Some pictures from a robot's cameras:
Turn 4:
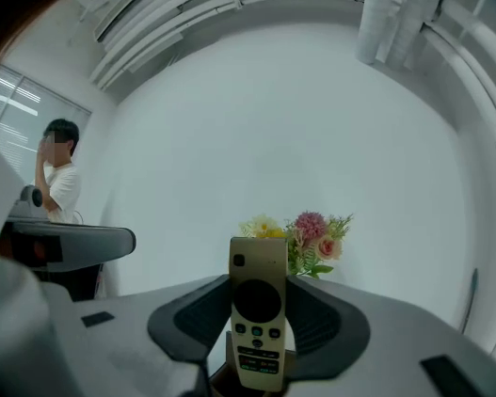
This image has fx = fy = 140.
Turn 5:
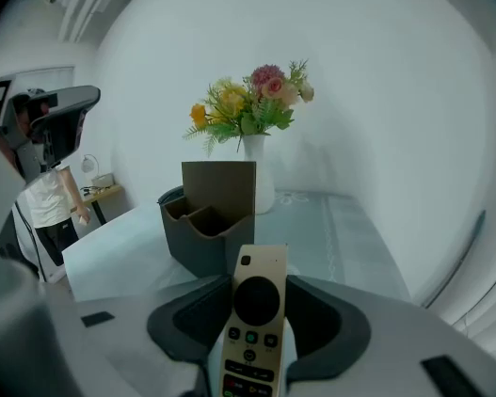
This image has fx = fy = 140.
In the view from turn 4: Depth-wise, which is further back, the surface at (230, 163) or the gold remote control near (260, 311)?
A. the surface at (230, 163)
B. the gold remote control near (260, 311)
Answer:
A.
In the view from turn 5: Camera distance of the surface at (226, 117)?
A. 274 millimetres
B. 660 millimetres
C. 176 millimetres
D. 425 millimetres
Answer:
A.
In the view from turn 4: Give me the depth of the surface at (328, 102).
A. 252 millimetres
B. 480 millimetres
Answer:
B.
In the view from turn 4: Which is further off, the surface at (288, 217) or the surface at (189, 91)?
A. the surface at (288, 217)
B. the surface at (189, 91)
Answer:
B.
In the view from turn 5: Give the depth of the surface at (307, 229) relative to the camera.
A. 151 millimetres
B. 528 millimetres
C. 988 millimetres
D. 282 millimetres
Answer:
D.
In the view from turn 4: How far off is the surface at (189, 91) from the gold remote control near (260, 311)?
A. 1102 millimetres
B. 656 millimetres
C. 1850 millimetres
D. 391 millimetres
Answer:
A.
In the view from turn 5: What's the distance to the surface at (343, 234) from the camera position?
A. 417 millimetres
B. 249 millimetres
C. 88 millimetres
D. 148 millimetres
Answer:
B.
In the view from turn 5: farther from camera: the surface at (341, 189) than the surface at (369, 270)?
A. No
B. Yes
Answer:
B.
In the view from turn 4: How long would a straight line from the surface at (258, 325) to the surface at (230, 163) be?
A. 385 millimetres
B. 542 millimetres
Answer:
B.
